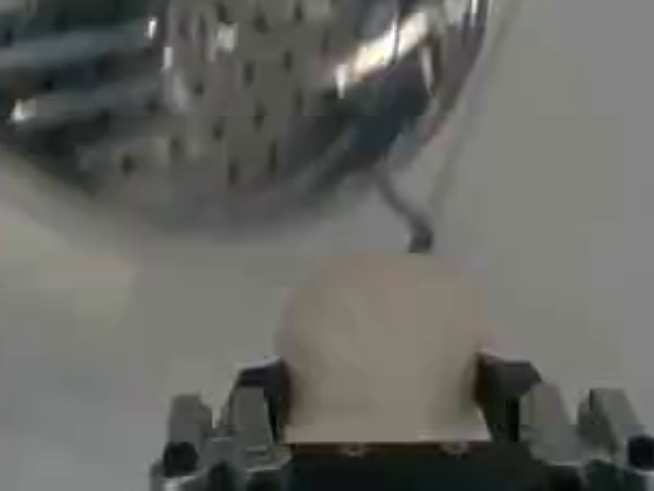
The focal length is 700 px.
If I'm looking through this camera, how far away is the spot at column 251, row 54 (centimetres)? Maybe 35.5 centimetres.
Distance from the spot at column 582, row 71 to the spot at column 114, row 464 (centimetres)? Around 55.2 centimetres.
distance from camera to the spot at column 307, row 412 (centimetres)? Around 19.1 centimetres.
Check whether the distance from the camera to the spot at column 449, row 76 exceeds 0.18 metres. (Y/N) Y.
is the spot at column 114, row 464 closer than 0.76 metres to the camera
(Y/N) Y.
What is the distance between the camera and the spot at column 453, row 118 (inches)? It's roughly 23.9 inches from the lens.
